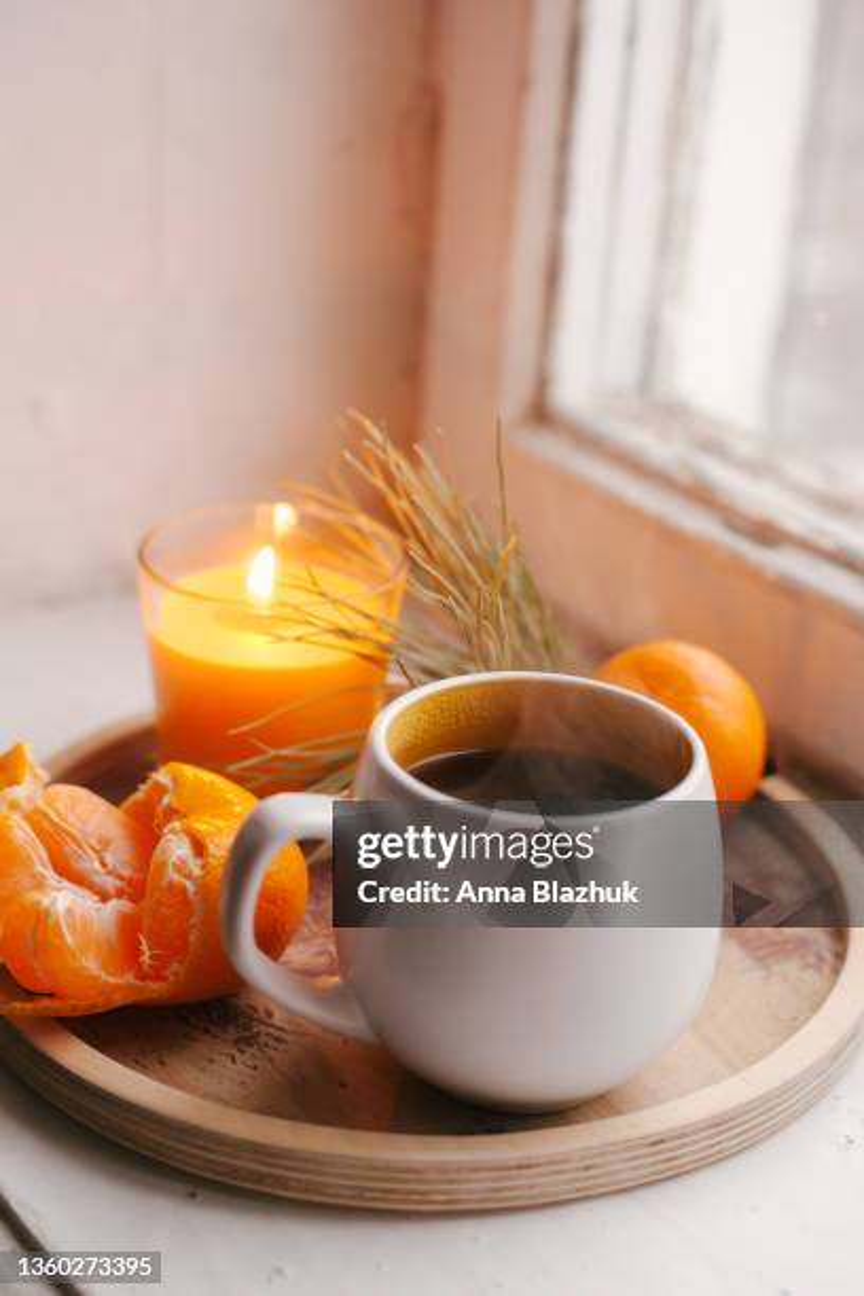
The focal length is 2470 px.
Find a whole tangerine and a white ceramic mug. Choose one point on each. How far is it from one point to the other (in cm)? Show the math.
Whole tangerine: pixel (702, 706), depth: about 75.4 cm
White ceramic mug: pixel (500, 973), depth: about 61.4 cm
Difference in the image plane: about 9.1 cm
Depth difference = 75.4 - 61.4 = 14.0 cm
Total distance = sqrt(difference in the image plane^2 + depth difference^2) = sqrt(9.1^2 + 14.0^2) = 16.7 cm
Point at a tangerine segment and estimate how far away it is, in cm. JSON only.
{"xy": [92, 841], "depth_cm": 68.3}
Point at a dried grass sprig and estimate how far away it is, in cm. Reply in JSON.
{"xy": [441, 594], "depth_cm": 80.0}
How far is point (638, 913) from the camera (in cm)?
61.6
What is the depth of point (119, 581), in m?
0.95
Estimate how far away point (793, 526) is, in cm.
83.7
